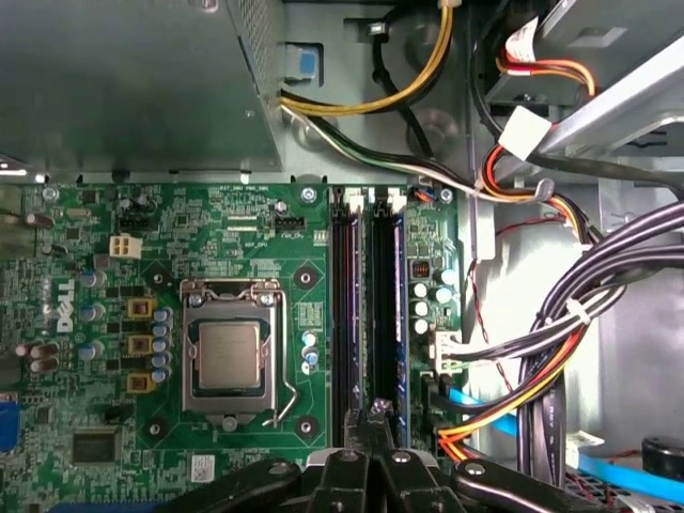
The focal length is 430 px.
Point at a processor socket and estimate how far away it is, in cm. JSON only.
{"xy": [231, 358], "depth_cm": 20.8}
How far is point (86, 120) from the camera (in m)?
0.160
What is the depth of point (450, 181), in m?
0.216
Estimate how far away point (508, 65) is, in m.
0.181
